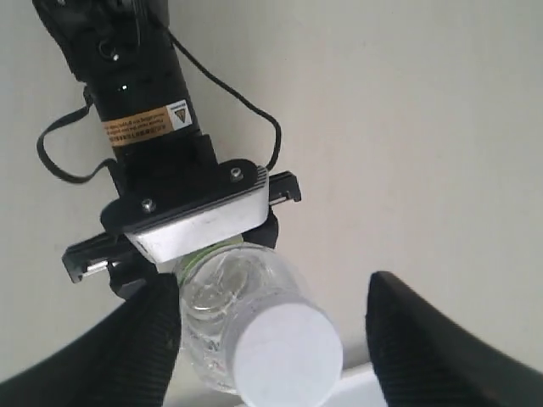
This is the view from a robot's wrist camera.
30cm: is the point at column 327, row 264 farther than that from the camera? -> yes
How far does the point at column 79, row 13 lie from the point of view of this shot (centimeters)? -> Roughly 22.1cm from the viewpoint.
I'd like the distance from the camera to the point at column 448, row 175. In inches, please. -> It's about 16.3in away.
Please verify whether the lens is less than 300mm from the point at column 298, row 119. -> no
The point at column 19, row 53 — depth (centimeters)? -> Somewhere near 35.3cm.
